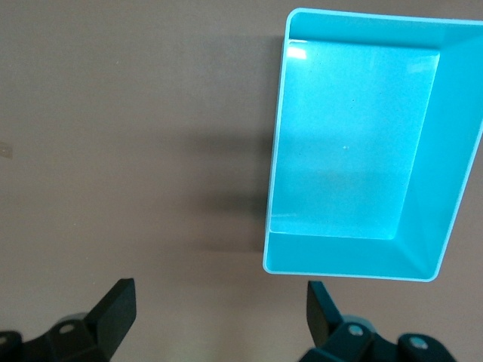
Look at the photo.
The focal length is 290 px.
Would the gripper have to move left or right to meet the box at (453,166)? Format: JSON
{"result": "right"}
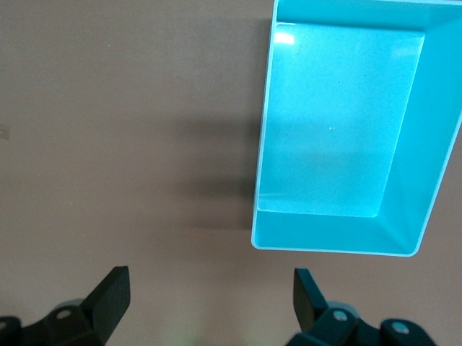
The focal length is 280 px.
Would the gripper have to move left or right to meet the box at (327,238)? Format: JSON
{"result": "right"}
